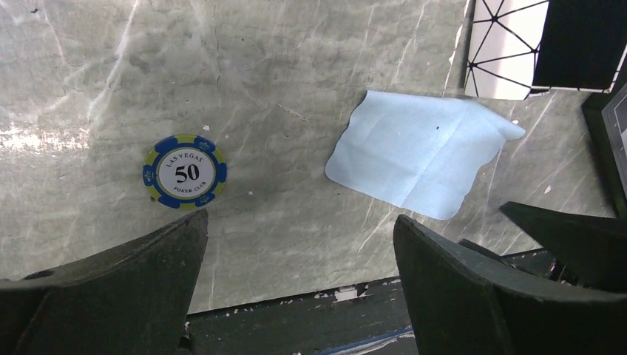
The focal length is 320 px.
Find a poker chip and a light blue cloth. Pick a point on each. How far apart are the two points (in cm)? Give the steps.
Poker chip: at (185, 171), depth ≈ 16.0 cm
Light blue cloth: at (421, 151), depth ≈ 22.3 cm
Gap across the image ≈ 14.1 cm
Depth gap = 22.3 - 16.0 = 6.3 cm
Straight-line distance = √(gap across the image² + depth gap²) = √(14.1² + 6.3²) = 15.4 cm
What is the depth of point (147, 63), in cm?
13.8
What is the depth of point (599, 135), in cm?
29.0
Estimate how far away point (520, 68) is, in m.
0.180
